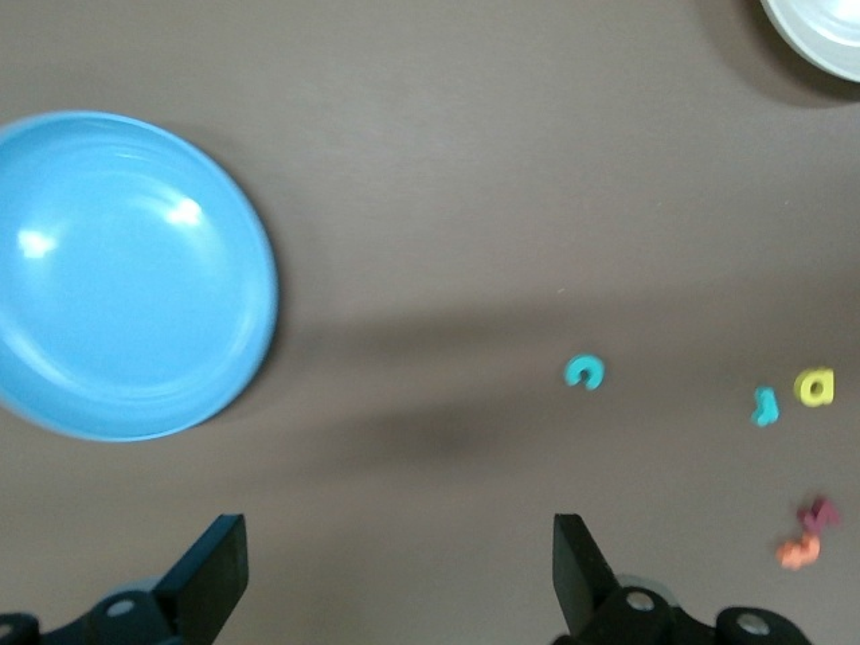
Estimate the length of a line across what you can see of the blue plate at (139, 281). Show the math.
Actual size: about 19.3 cm
Edges: (138, 121), (138, 438)
Size in pixels = 438 - 121 = 317 px
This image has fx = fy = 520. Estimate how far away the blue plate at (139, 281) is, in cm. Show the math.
Distance = focal length * actual size / size in pixels = 520 * 19.3 / 317 = 31.7 cm
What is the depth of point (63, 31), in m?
0.307
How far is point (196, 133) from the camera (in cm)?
32.1
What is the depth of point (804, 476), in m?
0.391
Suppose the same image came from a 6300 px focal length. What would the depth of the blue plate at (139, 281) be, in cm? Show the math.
Distance = focal length * actual size / size in pixels = 6300 * 19.3 / 317 = 383.6 cm
